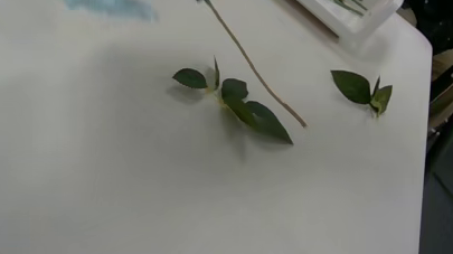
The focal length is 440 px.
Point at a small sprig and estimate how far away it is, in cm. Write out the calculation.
Position in the image: (352, 87)
Edge pixels: (333, 70), (388, 103)
Size in the image = √((388 − 333)² + (103 − 70)²) = 64 px
Real size ≈ 10.1 cm
Distance from the camera = focal length × real size / size in the image = 440 × 10.1 / 64 = 69.4 cm
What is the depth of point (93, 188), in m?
0.349
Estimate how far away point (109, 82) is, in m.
0.440
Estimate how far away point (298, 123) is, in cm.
55.7
